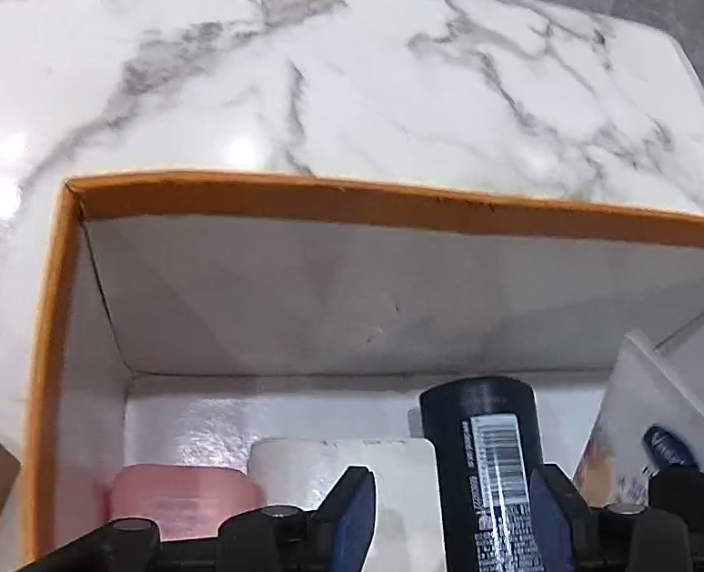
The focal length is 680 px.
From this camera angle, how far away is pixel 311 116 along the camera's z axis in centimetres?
29.1

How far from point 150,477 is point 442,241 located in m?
0.095

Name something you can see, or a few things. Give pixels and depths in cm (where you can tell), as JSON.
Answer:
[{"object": "orange-rimmed box", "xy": [421, 196]}, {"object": "pink case", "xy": [176, 506], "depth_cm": 16.3}, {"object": "dark spray can", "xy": [494, 515], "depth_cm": 18.0}, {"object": "tabletop", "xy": [276, 69], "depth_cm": 30.0}]

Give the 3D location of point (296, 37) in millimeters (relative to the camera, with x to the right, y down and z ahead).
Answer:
(-29, -119, 312)

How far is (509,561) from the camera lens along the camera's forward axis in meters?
0.173

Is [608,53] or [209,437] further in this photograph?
[608,53]

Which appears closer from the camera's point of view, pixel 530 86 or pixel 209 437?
pixel 209 437

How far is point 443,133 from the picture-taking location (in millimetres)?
302

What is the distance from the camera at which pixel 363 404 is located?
0.725ft

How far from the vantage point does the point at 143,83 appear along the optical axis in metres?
0.282

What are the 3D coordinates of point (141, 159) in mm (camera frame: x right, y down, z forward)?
(-86, -51, 265)

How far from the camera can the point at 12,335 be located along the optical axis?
21.9 centimetres

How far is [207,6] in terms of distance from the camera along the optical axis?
0.311 m

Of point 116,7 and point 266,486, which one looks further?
point 116,7

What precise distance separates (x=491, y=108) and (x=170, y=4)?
0.545ft

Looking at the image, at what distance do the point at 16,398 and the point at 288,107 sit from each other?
0.538 ft

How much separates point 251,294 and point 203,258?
0.021 m

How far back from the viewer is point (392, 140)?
29.3 centimetres
